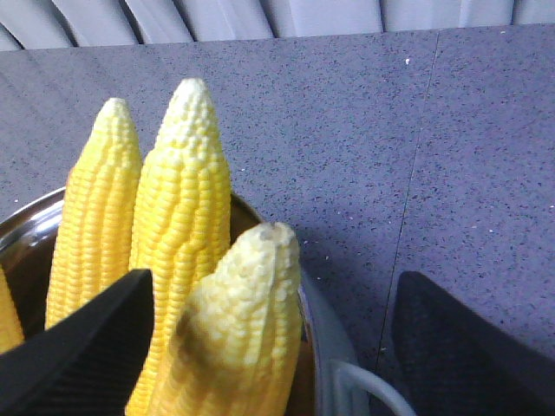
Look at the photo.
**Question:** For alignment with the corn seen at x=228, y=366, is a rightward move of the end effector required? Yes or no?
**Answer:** No.

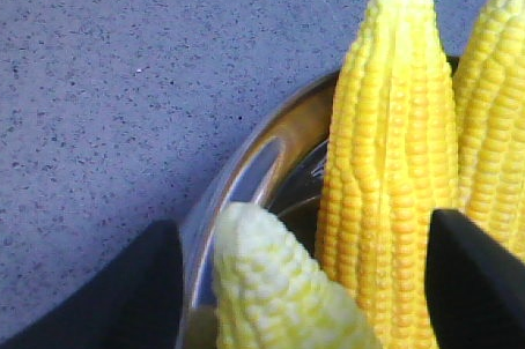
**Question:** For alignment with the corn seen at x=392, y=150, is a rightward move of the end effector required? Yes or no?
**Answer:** Yes.

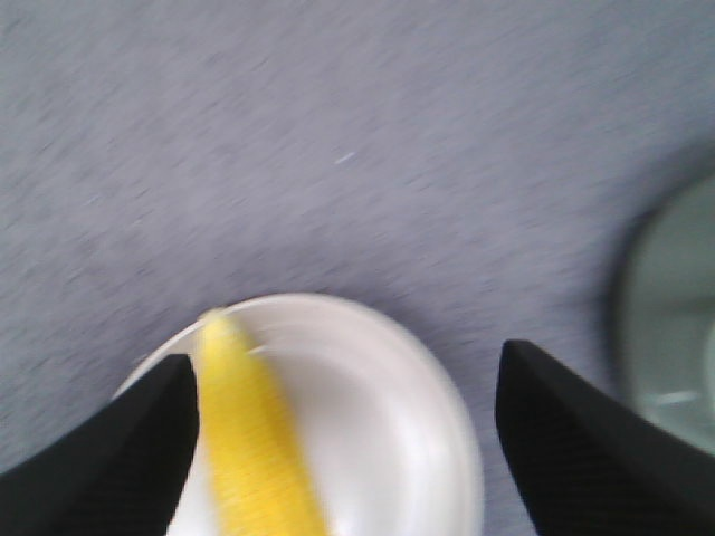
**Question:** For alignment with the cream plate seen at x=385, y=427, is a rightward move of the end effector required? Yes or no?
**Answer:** Yes.

